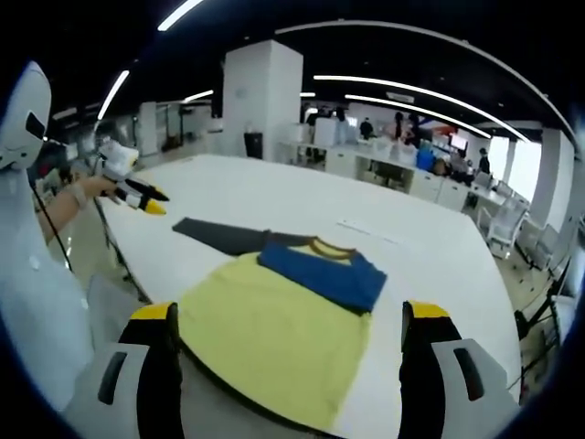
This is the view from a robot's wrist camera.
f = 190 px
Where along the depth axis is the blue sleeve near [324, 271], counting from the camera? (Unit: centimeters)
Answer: 44.7cm
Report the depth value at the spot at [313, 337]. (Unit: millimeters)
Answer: 297mm
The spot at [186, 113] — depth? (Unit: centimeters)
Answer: 487.9cm
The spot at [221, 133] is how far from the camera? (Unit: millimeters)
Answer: 3170mm
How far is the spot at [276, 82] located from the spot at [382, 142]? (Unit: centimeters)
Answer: 188.3cm
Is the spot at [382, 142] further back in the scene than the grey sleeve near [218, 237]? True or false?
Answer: true
